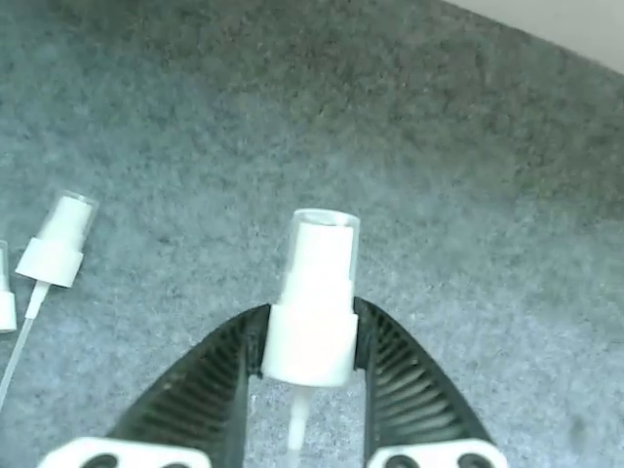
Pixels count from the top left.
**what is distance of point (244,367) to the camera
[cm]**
10.3 cm

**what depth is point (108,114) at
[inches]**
8.8 in

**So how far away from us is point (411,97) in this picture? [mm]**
250 mm

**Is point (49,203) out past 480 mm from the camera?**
nope

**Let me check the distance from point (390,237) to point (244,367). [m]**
0.149 m

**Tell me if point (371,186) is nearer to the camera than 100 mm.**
nope

